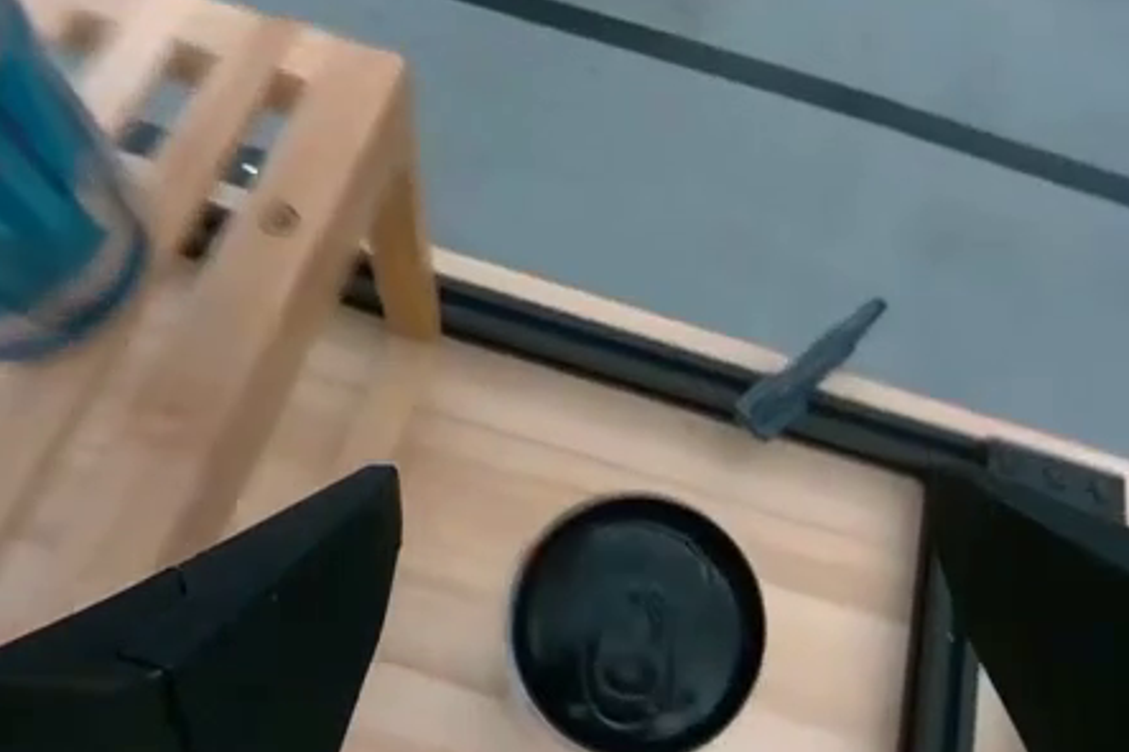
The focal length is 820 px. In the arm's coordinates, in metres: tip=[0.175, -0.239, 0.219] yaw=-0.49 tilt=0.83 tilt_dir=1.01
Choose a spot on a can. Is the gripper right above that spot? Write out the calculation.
Can: pixel (635, 610)
Spot straight below the gripper: (614, 602)
Offset right in the picture ≈ 0.005 m
Offset up in the picture ≈ -0.002 m
Picture right, in the arm's axes = (cos(yaw), sin(yaw)) = (cos(-0.49), sin(-0.49)) = (0.882, -0.471)
Picture up, in the arm's axes = (-sin(yaw), cos(yaw)) = (0.471, 0.882)
Move = offset right · picture right + offset up · picture up = 0.005 · (0.882, -0.471) + (-0.002) · (0.471, 0.882) = (0.003, -0.004) m
Target = tip + move = (0.175, -0.239) + (0.003, -0.004) = (0.178, -0.243) m
Distance to move = √(0.003² + (-0.004)²) = 0.005 m
Lined up (within 0.02 m)? 0.005 < 0.02, so yes
